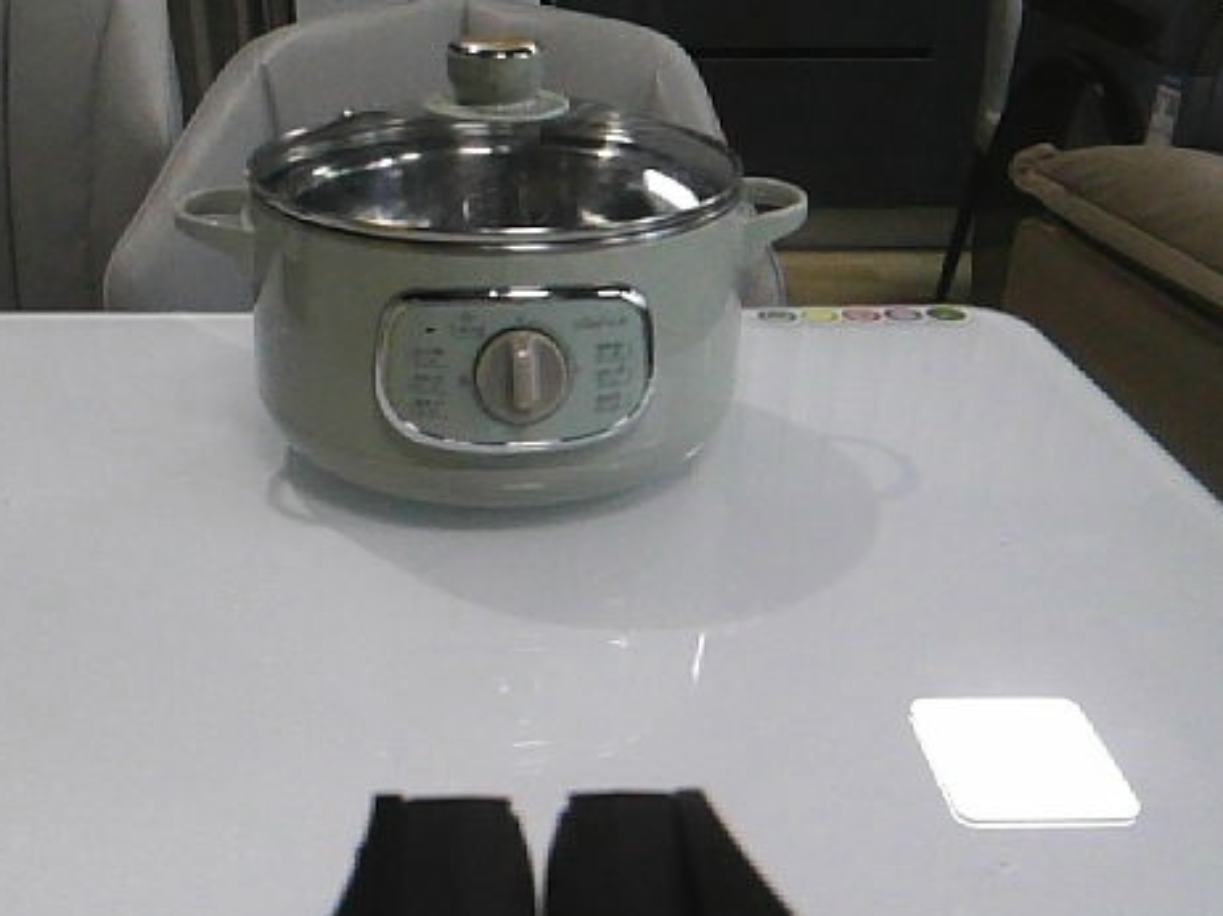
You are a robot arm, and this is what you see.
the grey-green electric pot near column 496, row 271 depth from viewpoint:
53.8 cm
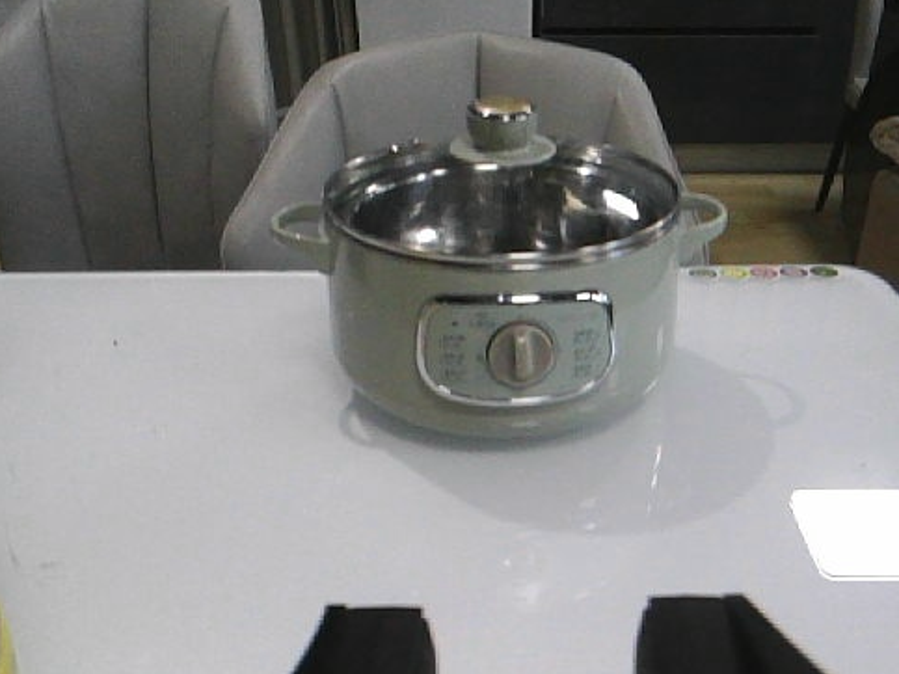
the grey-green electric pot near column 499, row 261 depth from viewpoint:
52.1 cm
